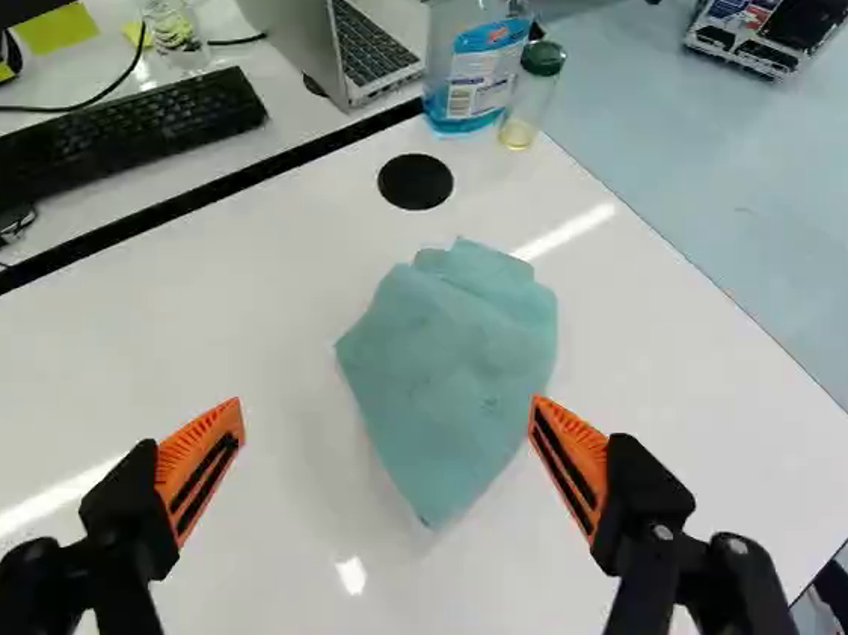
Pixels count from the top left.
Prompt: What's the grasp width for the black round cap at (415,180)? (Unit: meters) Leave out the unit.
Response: 0.090

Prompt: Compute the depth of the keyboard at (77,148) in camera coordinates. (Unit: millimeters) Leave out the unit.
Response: 406

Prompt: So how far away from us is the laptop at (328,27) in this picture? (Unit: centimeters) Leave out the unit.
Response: 37.7

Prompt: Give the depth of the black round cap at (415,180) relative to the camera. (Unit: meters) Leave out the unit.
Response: 0.429

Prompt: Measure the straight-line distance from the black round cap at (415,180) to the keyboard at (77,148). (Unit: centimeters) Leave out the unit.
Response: 39.2

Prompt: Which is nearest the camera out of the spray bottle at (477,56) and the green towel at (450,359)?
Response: green towel

